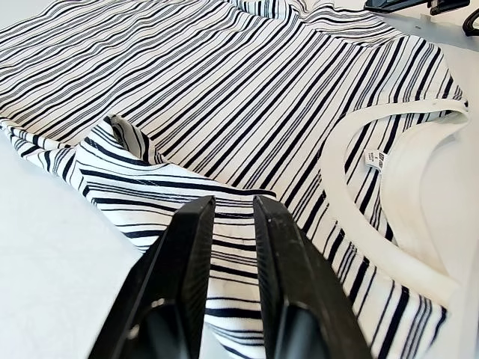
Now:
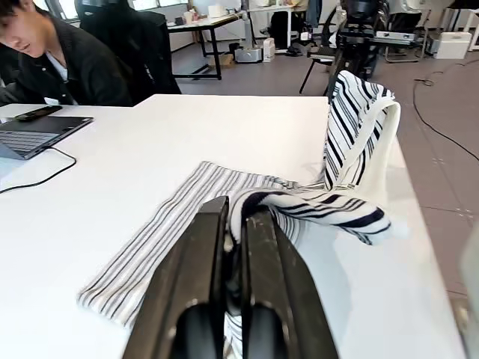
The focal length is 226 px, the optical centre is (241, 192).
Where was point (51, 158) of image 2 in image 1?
out of view
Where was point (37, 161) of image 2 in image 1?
out of view
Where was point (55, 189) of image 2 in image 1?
out of view
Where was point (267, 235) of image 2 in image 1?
on the gripper
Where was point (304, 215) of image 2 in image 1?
moved
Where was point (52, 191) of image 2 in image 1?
out of view
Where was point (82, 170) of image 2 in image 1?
out of view
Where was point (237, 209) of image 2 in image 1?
moved
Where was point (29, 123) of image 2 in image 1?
out of view
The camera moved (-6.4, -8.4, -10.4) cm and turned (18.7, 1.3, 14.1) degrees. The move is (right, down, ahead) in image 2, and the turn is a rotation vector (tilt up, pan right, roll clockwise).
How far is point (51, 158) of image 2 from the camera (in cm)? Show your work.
Match in image 1: out of view, so can't triangulate
Depth by eye ≈ 55.5 cm
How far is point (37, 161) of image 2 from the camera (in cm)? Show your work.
Match in image 1: out of view, so can't triangulate
Depth by eye ≈ 55.0 cm
